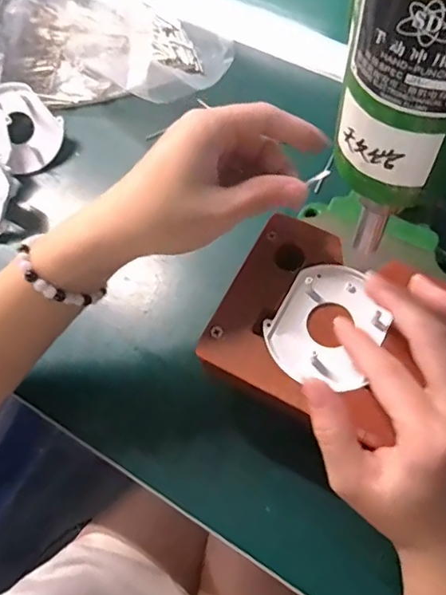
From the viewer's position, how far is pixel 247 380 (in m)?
0.276

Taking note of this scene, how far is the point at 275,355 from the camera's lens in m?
0.278

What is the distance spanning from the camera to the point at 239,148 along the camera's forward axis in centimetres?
25.9

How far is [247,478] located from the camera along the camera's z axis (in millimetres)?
328

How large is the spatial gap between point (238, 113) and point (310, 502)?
0.224 metres

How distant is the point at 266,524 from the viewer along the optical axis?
31.7cm

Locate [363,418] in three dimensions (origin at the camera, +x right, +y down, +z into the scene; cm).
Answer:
(7.1, 5.9, 25.8)

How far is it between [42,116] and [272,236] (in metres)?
0.237

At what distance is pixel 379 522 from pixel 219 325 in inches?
4.79

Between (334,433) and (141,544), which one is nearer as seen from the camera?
(334,433)

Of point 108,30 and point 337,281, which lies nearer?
point 337,281

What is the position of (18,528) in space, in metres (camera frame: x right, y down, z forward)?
(-0.293, 0.331, 0.785)

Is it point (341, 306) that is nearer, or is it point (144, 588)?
point (341, 306)

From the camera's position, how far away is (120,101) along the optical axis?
1.481ft

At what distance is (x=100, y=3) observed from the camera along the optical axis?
0.460 metres

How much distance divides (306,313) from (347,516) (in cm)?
11.9

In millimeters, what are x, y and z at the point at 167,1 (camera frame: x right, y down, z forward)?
(-51, -279, 468)

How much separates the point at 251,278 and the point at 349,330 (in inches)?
2.58

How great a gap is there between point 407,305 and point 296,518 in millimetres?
151

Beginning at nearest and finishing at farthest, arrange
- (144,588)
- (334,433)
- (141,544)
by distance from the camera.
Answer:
(334,433) → (144,588) → (141,544)

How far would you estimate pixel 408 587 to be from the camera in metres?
0.249

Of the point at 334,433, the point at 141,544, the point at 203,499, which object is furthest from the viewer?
the point at 141,544

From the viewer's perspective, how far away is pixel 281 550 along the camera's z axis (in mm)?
309
